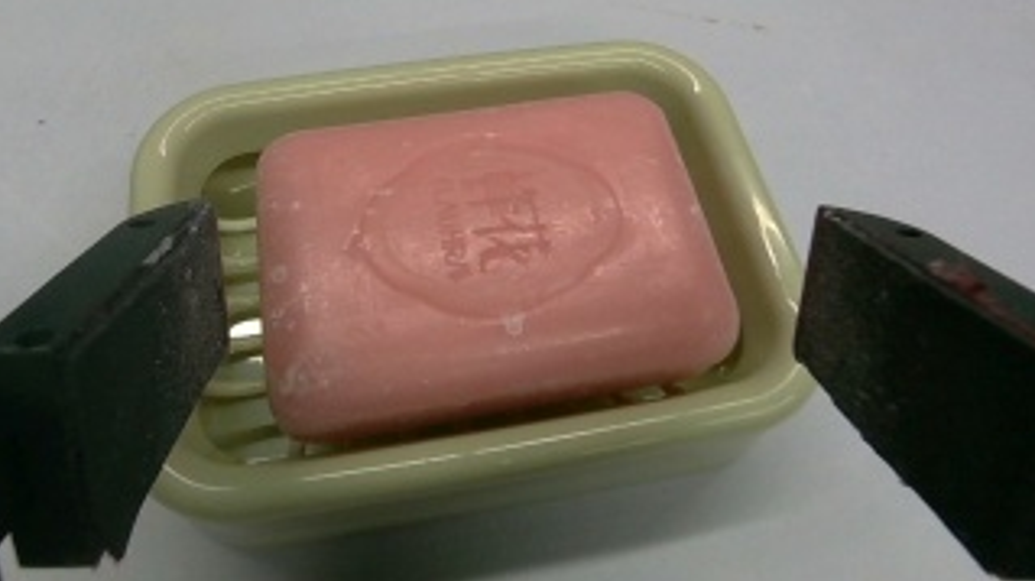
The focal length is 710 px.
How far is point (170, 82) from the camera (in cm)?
18.7
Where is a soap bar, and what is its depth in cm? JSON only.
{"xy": [494, 280], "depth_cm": 11.2}
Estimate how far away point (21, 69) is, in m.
0.188
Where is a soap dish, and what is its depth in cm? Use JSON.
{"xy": [270, 488], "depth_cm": 10.8}
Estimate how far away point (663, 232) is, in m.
0.117
